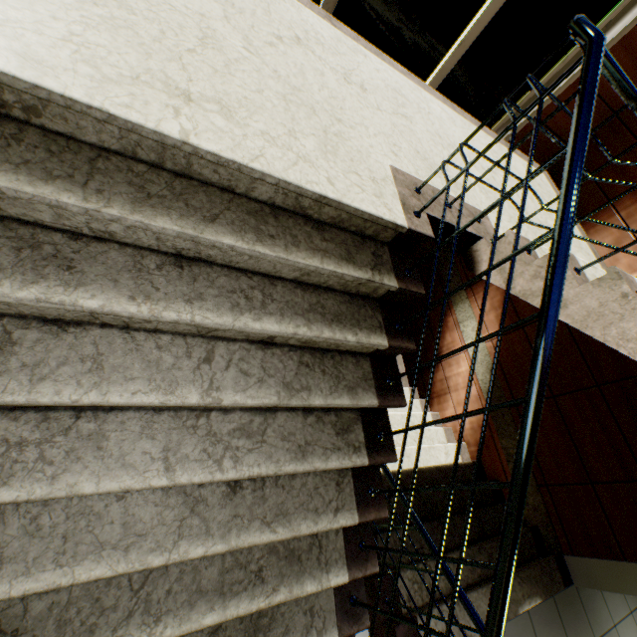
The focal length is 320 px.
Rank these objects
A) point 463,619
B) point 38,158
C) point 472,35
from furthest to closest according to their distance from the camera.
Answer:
point 472,35
point 463,619
point 38,158

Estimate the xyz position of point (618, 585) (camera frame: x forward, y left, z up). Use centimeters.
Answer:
(335, -315, -281)

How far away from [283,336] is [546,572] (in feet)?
14.3

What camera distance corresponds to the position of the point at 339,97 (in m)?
2.14

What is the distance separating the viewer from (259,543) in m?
1.52

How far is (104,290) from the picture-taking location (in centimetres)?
117

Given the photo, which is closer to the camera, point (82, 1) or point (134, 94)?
point (134, 94)

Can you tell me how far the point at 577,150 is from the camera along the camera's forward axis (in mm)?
1205

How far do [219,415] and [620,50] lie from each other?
519 cm

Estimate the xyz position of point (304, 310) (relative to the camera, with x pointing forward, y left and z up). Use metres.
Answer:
(1.62, 0.07, 0.04)

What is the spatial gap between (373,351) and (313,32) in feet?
8.04

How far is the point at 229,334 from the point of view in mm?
1504

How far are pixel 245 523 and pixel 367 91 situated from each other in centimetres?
297

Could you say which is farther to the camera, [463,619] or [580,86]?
[463,619]

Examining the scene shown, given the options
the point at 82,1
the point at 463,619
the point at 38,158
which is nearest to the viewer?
the point at 38,158

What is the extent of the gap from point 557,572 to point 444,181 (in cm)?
447

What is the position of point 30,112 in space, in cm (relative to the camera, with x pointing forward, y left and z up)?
(110, 100, 71)

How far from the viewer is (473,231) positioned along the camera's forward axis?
2264 mm

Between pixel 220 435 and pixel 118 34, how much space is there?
176 cm

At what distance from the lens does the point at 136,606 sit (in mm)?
1349

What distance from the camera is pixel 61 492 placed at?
1.13 metres

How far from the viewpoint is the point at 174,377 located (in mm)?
1329
